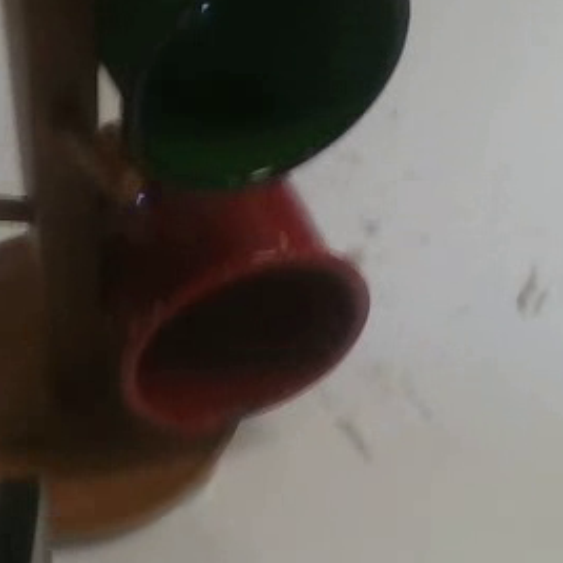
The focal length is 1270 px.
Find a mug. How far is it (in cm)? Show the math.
Location: (251, 13)
Edge pixels: (97, 5), (408, 5)
Span in the image = 408 - 97 = 311 px
Physical span: about 9.3 cm
Depth = focal length * physical span / span in the image = 1270 * 9.3 / 311 = 38.0 cm
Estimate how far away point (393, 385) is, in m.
0.567
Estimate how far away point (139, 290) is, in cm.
46.3
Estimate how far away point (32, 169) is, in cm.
41.8
